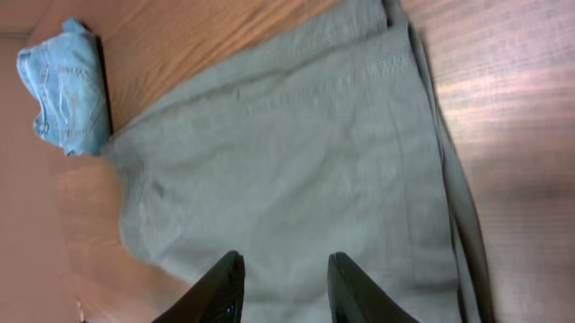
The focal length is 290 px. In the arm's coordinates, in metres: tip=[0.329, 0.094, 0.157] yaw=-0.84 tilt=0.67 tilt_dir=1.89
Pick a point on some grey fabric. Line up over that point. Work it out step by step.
Grey fabric: at (286, 162)
Going straight down, the gripper lands at: (410, 175)
Gap right in the image ≈ -0.122 m
Gap up in the image ≈ -0.005 m, after correcting for the viewing angle (in raw pixels, the point is above the landing spot)
Image right, in the arm's axes = (cos(yaw), sin(yaw)) = (cos(-0.84), sin(-0.84)) = (0.667, -0.745)
Image up, in the arm's axes = (-sin(yaw), cos(yaw)) = (0.745, 0.667)
Move = gap right × image right + gap up × image up = -0.122 × (0.667, -0.745) + (-0.005) × (0.745, 0.667) = (-0.085, 0.088) m
Target = tip + move = (0.329, 0.094) + (-0.085, 0.088) = (0.244, 0.182) m
Distance to move = √((-0.085)² + 0.088²) = 0.122 m
Lined up before moving (within 0.02 m)? 0.122 ≥ 0.02, so no
